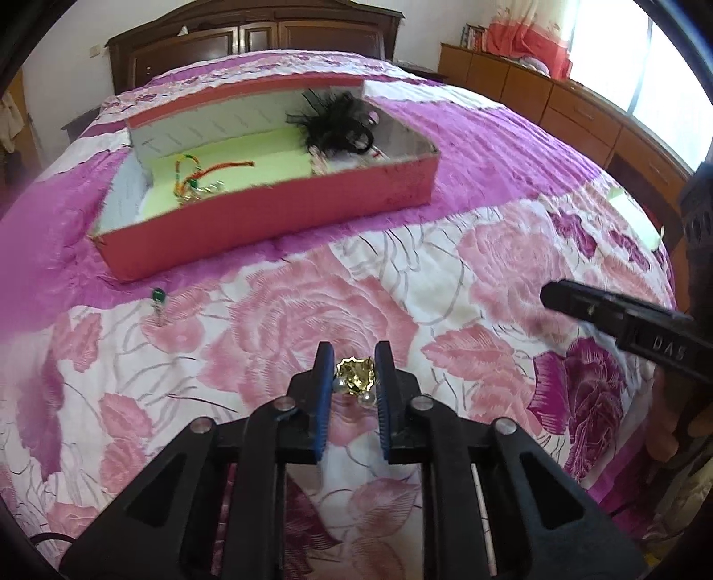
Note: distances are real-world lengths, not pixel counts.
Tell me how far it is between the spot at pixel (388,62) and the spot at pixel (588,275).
The direct distance between the spot at pixel (388,62) and the spot at pixel (588,275) works out to 2.053 m.
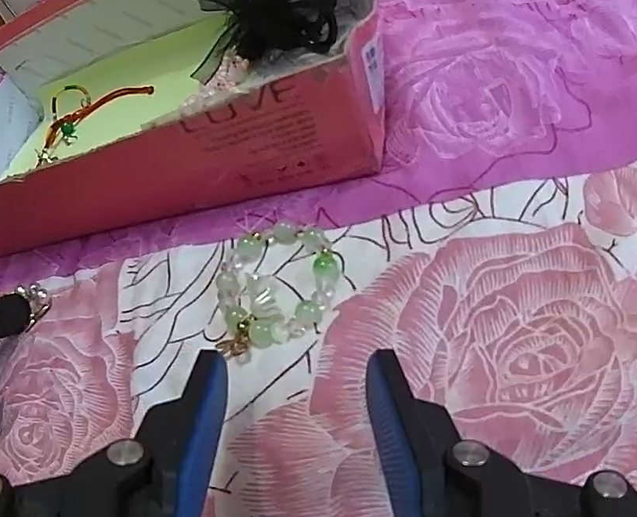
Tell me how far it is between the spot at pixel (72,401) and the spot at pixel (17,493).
The direct distance between the spot at pixel (72,401) and the spot at pixel (17,493) works out to 0.102 m.
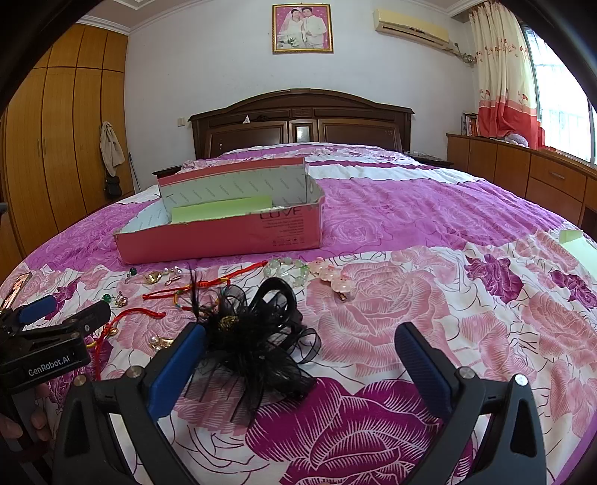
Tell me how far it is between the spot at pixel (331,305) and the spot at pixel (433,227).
The direct distance between the spot at pixel (331,305) and the spot at pixel (433,227) works out to 0.212 m.
